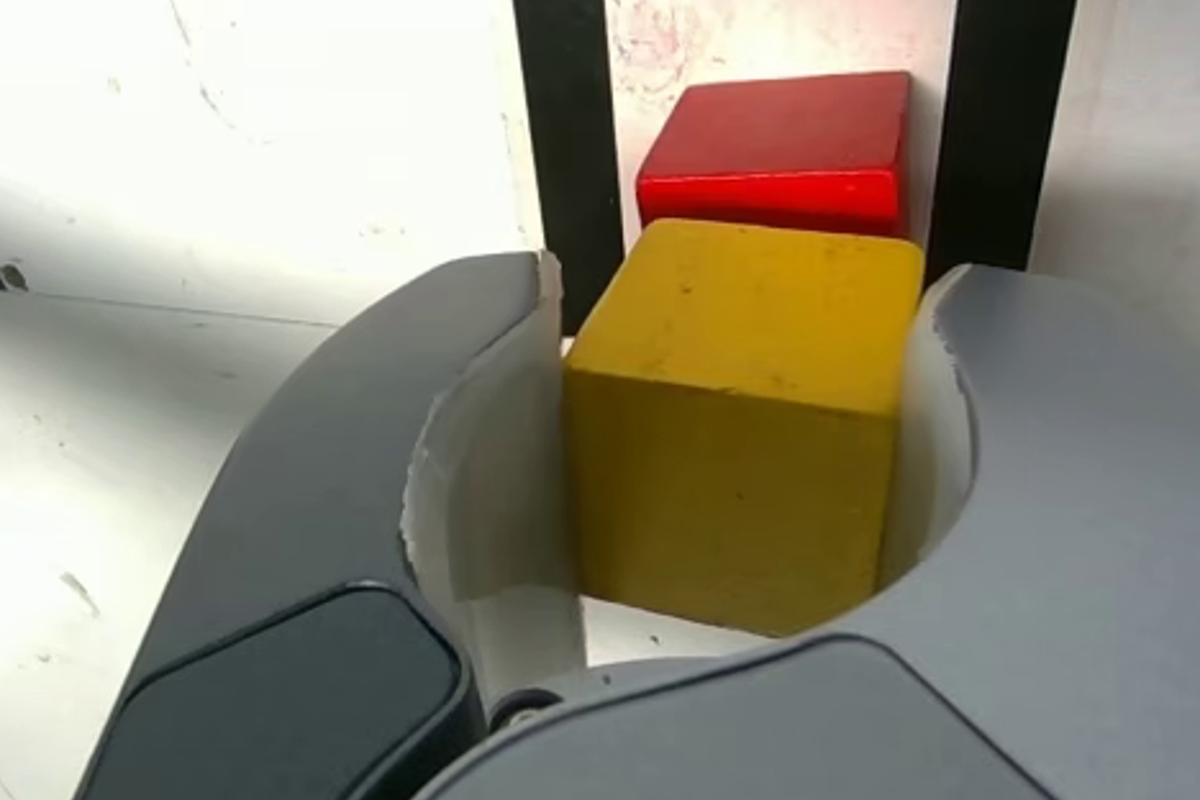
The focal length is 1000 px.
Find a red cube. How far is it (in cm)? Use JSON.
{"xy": [780, 150], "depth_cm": 15.9}
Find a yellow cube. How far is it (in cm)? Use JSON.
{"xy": [742, 414], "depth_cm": 11.3}
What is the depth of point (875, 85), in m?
0.17
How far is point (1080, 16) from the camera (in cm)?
16.2
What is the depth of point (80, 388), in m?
0.30
